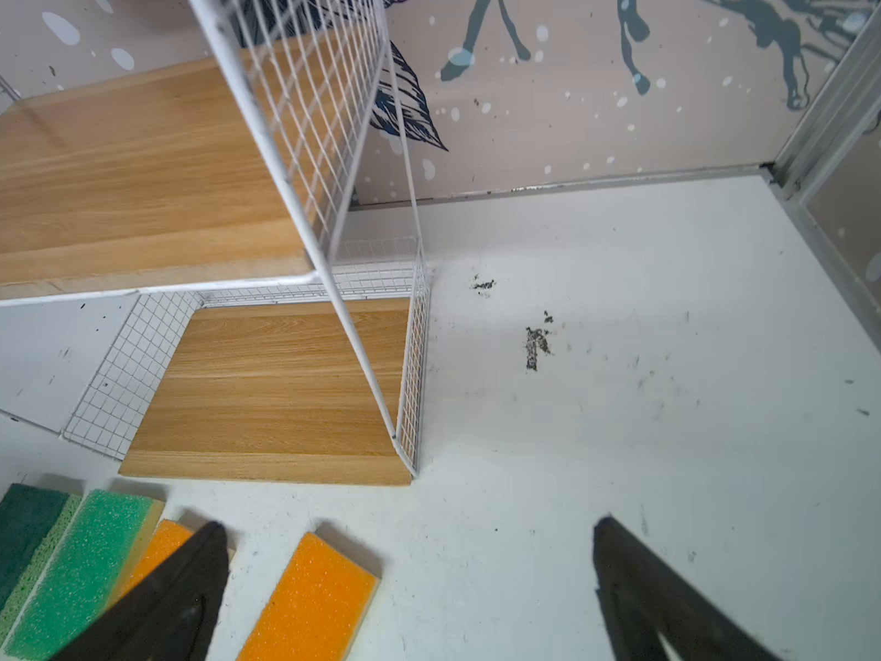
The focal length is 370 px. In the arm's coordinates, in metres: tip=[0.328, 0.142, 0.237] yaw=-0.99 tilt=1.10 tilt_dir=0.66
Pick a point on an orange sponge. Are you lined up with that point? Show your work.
Orange sponge: at (310, 618)
Spot straight below the gripper: (456, 586)
Gap right in the picture ≈ -0.106 m
Gap up in the picture ≈ -0.018 m
Picture right, in the arm's axes = (cos(yaw), sin(yaw)) = (cos(-0.99), sin(-0.99)) = (0.549, -0.836)
Picture up, in the arm's axes = (-sin(yaw), cos(yaw)) = (0.836, 0.549)
Move = gap right · picture right + gap up · picture up = -0.106 · (0.549, -0.836) + (-0.018) · (0.836, 0.549) = (-0.073, 0.079) m
Goal = tip + move = (0.328, 0.142) + (-0.073, 0.079) = (0.255, 0.221) m
Length of the move = √((-0.073)² + 0.079²) = 0.108 m
Lined up (within 0.02 m)? 0.108 ≥ 0.02, so no
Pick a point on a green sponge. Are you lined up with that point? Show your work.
Green sponge: at (109, 535)
Spot straight below the gripper: (456, 586)
Gap right in the picture ≈ -0.300 m
Gap up in the picture ≈ 0.038 m
Picture right, in the arm's axes = (cos(yaw), sin(yaw)) = (cos(-0.99), sin(-0.99)) = (0.549, -0.836)
Picture up, in the arm's axes = (-sin(yaw), cos(yaw)) = (0.836, 0.549)
Move = gap right · picture right + gap up · picture up = -0.300 · (0.549, -0.836) + 0.038 · (0.836, 0.549) = (-0.133, 0.272) m
Goal = tip + move = (0.328, 0.142) + (-0.133, 0.272) = (0.195, 0.414) m
Length of the move = √((-0.133)² + 0.272²) = 0.303 m
Lined up (within 0.02 m)? 0.303 ≥ 0.02, so no
